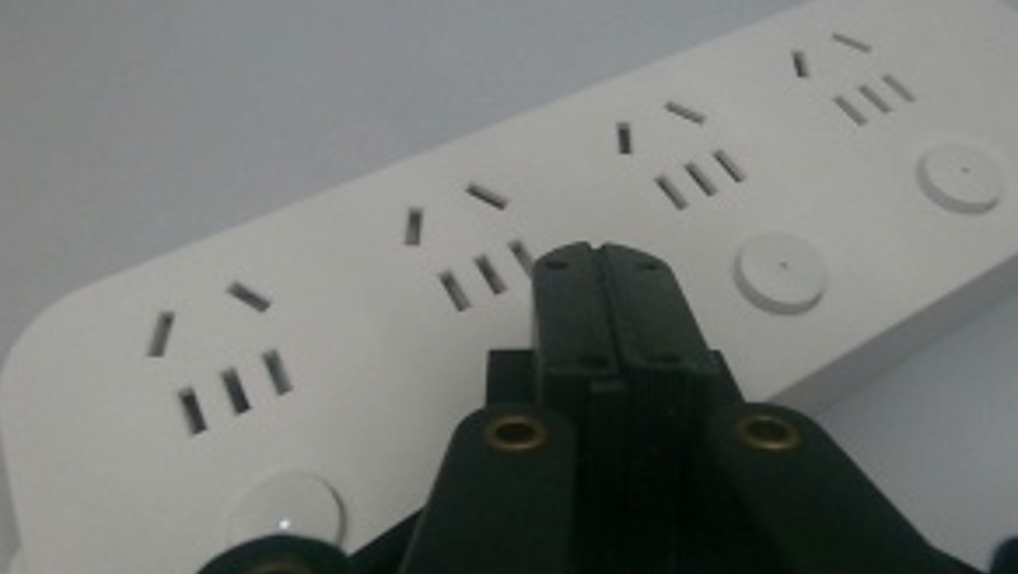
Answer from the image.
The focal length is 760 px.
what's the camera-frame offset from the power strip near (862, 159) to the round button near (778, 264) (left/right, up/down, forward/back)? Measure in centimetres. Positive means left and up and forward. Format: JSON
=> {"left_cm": 2.0, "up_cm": -1.9, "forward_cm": -1.4}
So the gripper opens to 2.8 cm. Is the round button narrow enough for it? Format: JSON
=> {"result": true}
